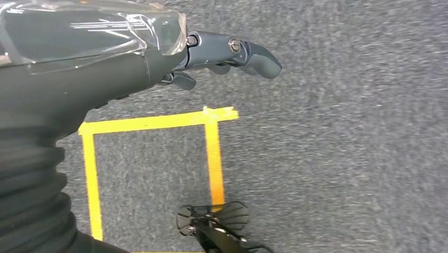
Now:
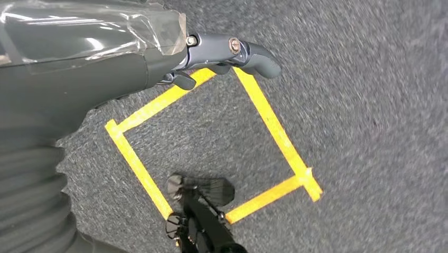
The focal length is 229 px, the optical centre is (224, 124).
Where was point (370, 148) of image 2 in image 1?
[401, 148]
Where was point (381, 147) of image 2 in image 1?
[415, 145]
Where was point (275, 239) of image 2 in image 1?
out of view
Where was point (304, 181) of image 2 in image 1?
hidden
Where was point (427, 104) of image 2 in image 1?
out of view
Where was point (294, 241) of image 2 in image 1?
out of view
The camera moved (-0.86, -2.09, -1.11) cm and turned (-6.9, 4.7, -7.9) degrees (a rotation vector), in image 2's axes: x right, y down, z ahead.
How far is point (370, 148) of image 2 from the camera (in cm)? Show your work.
Match in image 1: (401, 148)
Lens distortion: small
Without the rotation = (401, 148) rotated by (6.9, -4.7, 7.9) degrees = (368, 141)
Disparity in y = 141 − 148 = -7 px, too small to triangulate
Estimated depth ≈ 61.6 cm
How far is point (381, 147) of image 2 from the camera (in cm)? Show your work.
Match in image 1: (415, 145)
Lens distortion: small
Without the rotation = (415, 145) rotated by (6.9, -4.7, 7.9) degrees = (381, 140)
Disparity in y = 140 − 147 = -7 px, too small to triangulate
Estimated depth ≈ 61.7 cm
